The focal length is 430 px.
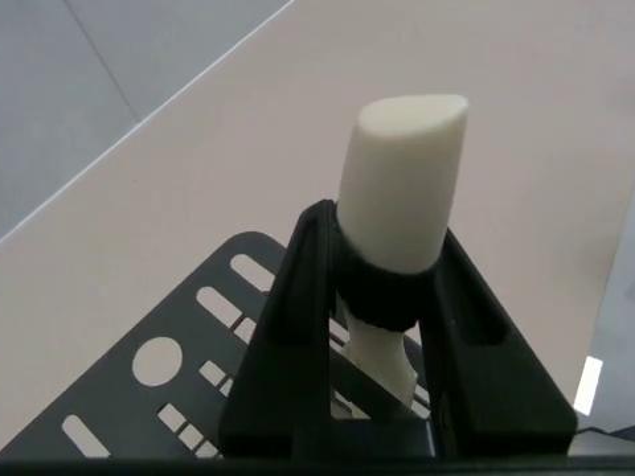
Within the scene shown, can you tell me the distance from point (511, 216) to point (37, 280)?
487mm

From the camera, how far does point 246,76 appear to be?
0.638 metres

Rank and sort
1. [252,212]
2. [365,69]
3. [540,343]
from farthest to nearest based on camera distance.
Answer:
[365,69] > [252,212] > [540,343]

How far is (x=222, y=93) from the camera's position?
61.9 cm

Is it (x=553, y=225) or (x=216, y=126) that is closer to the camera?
(x=553, y=225)

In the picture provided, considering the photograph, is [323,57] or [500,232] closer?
[500,232]

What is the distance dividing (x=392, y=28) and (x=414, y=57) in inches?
3.68

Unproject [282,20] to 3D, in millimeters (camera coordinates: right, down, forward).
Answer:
(-60, -367, 730)

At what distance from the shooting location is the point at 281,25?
720mm

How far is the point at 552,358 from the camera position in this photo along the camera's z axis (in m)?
0.322

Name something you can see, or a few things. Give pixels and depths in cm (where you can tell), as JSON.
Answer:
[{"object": "slotted top plate", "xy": [156, 370], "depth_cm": 37.5}, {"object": "handle", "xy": [401, 172]}]

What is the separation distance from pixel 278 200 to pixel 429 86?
261 millimetres

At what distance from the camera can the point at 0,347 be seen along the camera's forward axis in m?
0.414

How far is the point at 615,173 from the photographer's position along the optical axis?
1.390 feet

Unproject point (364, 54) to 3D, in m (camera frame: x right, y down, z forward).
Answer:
(0.068, -0.269, 0.630)

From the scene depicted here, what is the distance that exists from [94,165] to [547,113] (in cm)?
56.1

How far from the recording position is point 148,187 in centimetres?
52.0

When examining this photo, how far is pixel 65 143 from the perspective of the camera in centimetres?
52.2
